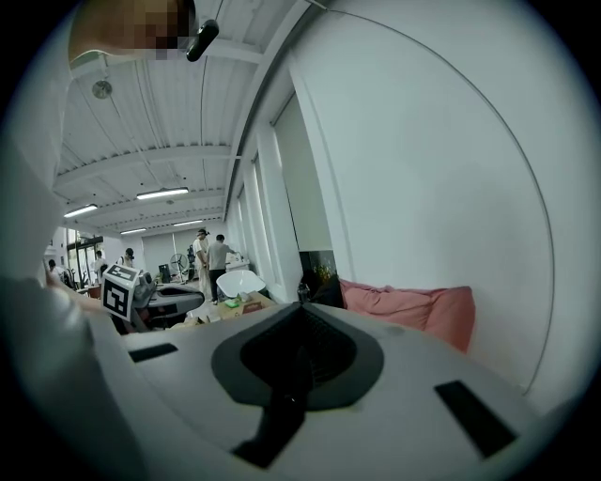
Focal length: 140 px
Prompt: Let me know the depth of pixel column 329, row 137. Measure in inches. A rough figure will do. Answer in a sentence.
Response: The camera is 25 inches from pixel column 329, row 137.

Prompt: Report the depth value at pixel column 323, row 243. Measure in inches. A rough figure will do. Tell me briefly.
Response: Roughly 45 inches from the viewpoint.

Prompt: How far into the scene is pixel column 326, row 243, counting from the camera (inches)? A rough figure will do. Answer in a sentence.
Response: It's about 44 inches away.

Prompt: Work out how far pixel column 260, row 237 is from the camera's viewpoint. Measure in inches. A rough figure will do. Answer in a sentence.
Response: It's about 89 inches away.

Prompt: Which is the closer of the two, pixel column 281, row 232 or pixel column 362, row 302? Answer in a sentence.
Response: Pretty sure it's pixel column 362, row 302.

Prompt: Find the distance between pixel column 362, row 302 and pixel column 329, row 137. Measure in inches. A rough figure will do. Tell me briefly.
Response: Looks like 32 inches.

Prompt: From the camera, how far is pixel column 184, row 179 (inches)? A rough figure will do. Tell me briefly.
Response: About 106 inches.

